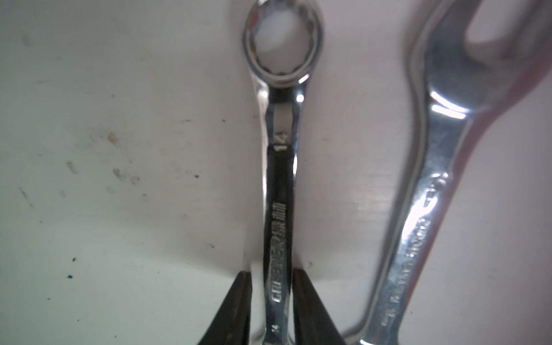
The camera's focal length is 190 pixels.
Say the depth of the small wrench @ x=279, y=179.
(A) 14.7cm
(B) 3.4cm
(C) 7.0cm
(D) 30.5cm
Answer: (C)
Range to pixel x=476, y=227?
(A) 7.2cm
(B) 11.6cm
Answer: (A)
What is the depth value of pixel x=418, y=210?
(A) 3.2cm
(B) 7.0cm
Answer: (B)
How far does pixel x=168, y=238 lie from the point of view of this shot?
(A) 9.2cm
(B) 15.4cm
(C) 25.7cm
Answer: (A)
